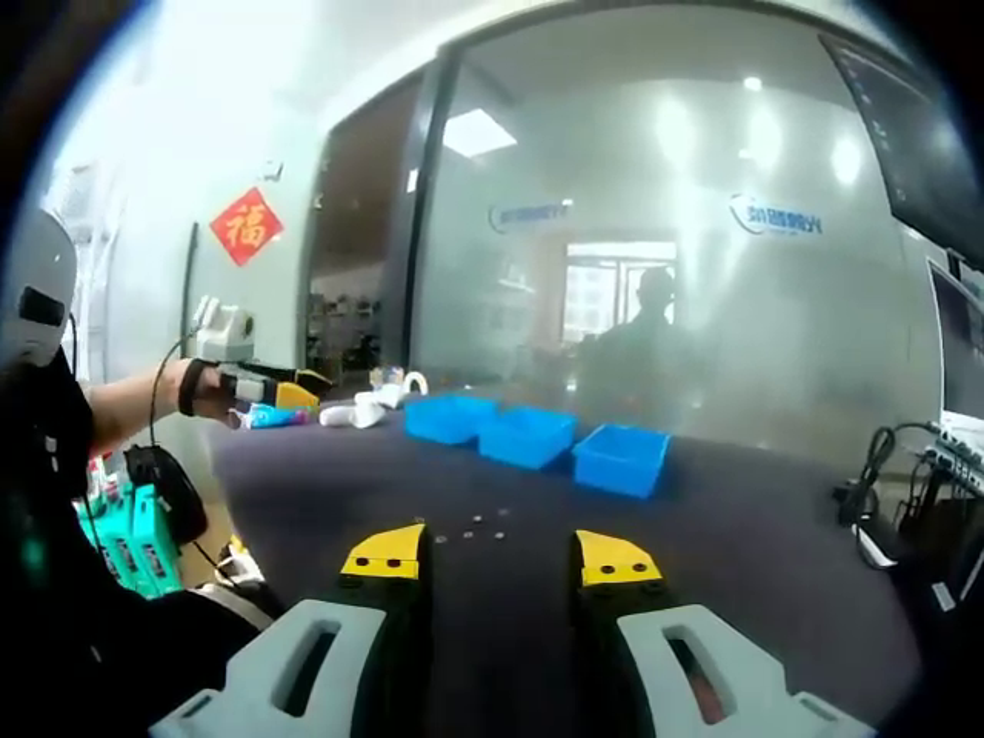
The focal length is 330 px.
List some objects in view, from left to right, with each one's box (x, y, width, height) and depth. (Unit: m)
- blue tube: [249, 404, 59, 25], 0.502 m
- blue plastic bin: [404, 395, 94, 49], 0.541 m
- blue plastic bin: [480, 407, 97, 62], 0.469 m
- blue plastic bin: [573, 424, 97, 74], 0.507 m

